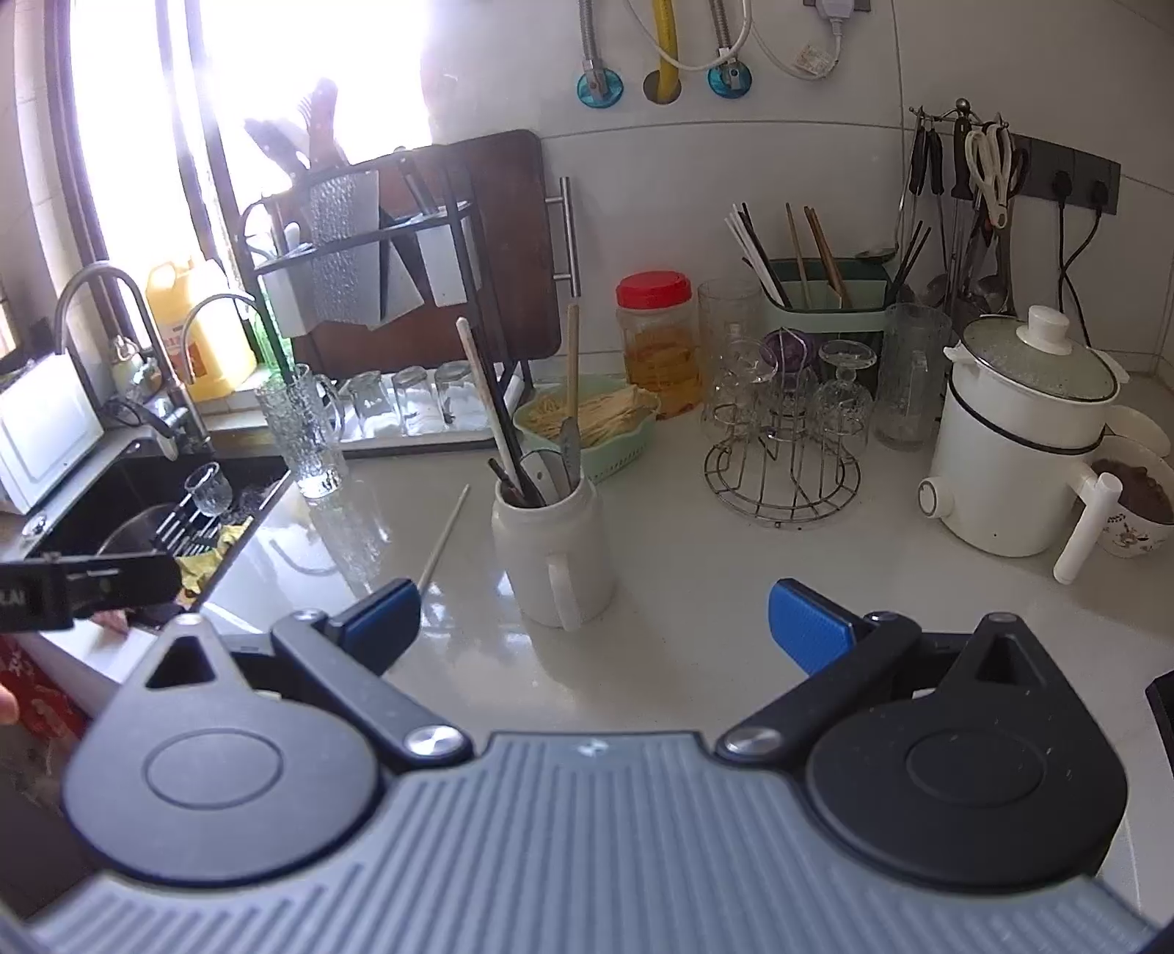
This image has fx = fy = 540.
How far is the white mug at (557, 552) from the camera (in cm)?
40.9
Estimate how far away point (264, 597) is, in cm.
51.6
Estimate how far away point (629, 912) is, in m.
0.03
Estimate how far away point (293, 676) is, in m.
0.07
